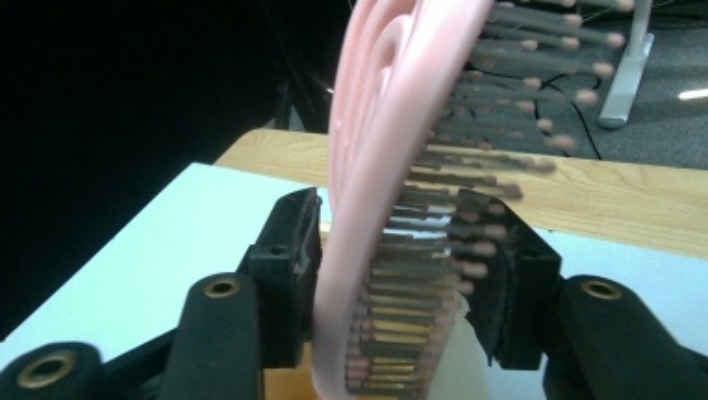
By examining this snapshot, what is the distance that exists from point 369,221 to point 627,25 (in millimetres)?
1792

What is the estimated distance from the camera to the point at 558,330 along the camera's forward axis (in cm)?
7.0

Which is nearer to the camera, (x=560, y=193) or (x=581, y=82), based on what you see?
(x=560, y=193)

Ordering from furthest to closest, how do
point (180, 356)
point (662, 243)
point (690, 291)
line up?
point (662, 243)
point (690, 291)
point (180, 356)

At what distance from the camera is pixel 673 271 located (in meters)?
0.22

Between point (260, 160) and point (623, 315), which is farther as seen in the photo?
point (260, 160)

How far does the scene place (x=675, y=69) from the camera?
4.086ft

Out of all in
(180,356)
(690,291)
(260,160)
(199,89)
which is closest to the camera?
(180,356)

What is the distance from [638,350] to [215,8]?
128.1 centimetres

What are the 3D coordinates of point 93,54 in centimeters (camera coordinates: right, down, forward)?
(-60.1, -33.6, 91.1)

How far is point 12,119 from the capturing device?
0.82 meters

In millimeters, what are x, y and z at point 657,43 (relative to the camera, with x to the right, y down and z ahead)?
(1008, -522, 1355)

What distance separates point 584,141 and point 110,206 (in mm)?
1296

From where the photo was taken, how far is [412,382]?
0.09 meters

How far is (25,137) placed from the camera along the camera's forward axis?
2.764 feet

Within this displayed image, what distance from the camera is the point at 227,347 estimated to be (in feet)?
0.18

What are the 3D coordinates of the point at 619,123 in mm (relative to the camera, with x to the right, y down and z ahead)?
(742, -215, 1133)

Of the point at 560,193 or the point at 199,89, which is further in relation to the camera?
the point at 199,89

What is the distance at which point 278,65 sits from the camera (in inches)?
50.84

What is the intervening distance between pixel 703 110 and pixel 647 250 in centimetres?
119.2

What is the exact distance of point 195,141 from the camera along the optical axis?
1170 mm

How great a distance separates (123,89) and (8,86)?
0.23 m

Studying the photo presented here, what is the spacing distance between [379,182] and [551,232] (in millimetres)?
241
